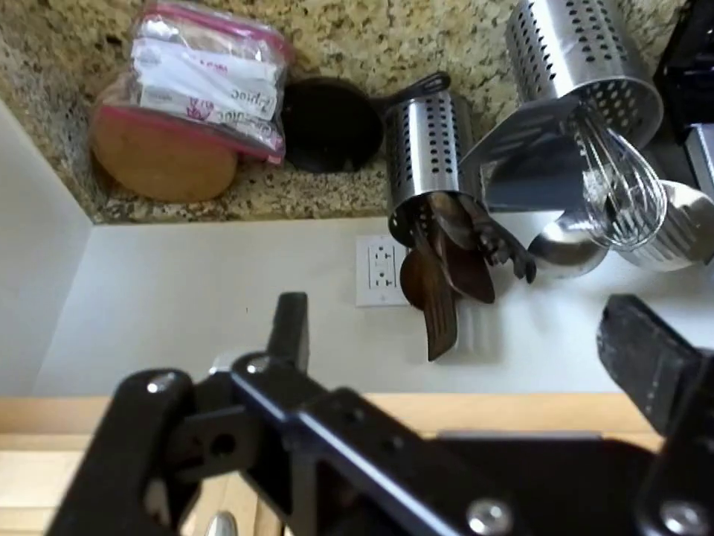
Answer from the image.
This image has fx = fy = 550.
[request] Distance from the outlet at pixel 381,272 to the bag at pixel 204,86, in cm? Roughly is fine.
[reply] 30
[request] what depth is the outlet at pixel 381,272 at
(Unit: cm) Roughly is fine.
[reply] 70
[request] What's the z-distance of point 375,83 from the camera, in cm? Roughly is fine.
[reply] 70
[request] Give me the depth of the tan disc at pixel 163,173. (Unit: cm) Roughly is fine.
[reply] 72
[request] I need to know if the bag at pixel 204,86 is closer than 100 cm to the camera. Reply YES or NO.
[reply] YES
